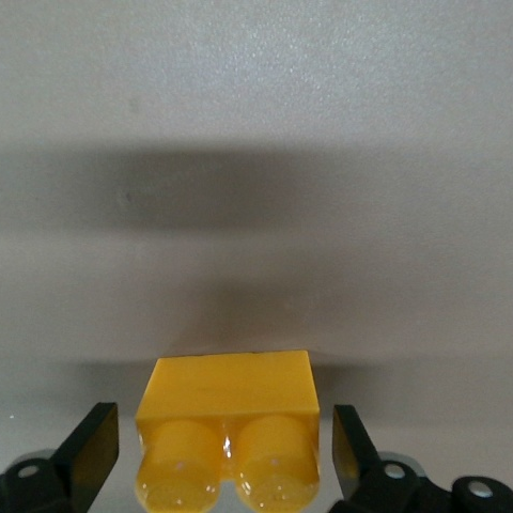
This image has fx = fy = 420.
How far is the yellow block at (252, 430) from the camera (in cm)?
13.8
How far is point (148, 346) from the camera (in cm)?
17.0
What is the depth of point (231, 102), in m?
0.14
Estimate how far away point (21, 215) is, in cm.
15.1
